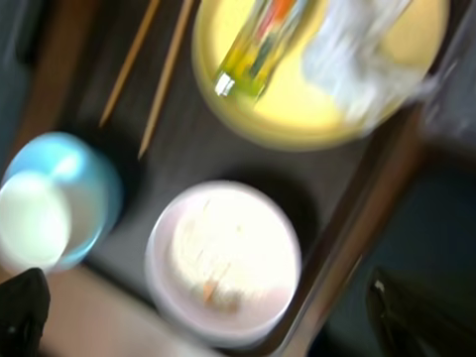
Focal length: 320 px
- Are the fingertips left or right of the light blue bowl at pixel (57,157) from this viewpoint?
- right
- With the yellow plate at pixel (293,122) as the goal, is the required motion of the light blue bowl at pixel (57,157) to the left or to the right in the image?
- right
